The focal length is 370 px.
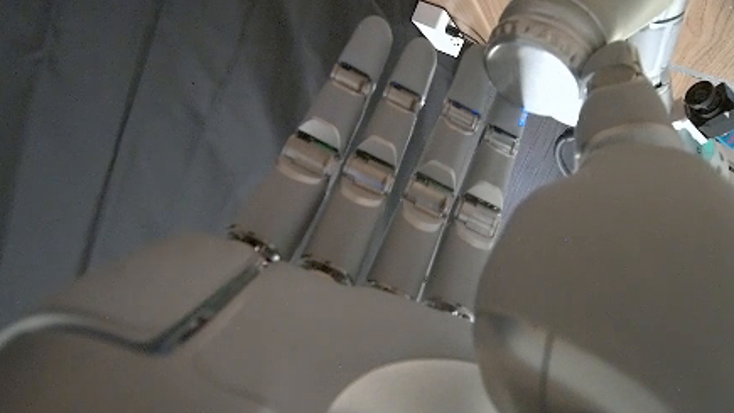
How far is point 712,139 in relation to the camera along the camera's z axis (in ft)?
0.847

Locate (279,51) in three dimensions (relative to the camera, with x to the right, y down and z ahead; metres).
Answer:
(-0.127, -0.218, 0.598)

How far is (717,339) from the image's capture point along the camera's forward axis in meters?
0.044

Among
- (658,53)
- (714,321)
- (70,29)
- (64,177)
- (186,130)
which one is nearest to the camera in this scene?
(714,321)

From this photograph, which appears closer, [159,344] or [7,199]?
[159,344]

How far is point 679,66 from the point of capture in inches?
20.25

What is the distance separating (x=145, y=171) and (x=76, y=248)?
11.5 cm

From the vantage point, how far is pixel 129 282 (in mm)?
73

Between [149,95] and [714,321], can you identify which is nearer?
[714,321]

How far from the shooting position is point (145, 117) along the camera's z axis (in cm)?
51.8

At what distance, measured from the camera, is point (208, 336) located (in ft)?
0.216

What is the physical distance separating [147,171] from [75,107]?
4.03 inches

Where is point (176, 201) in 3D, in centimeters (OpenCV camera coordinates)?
(-26.5, -0.7, 59.1)

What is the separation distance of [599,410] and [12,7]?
0.541 m

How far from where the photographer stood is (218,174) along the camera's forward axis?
0.616 meters

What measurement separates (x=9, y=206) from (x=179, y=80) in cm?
21.2

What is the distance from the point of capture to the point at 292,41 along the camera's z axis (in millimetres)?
607

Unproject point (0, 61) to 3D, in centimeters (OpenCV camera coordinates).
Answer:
(-33.8, -12.7, 41.8)

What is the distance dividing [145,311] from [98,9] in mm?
490

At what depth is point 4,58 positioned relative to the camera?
1.371 feet

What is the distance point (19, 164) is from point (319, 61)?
391mm

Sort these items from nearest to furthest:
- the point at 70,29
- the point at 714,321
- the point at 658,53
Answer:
the point at 714,321, the point at 658,53, the point at 70,29

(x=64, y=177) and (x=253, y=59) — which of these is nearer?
(x=64, y=177)
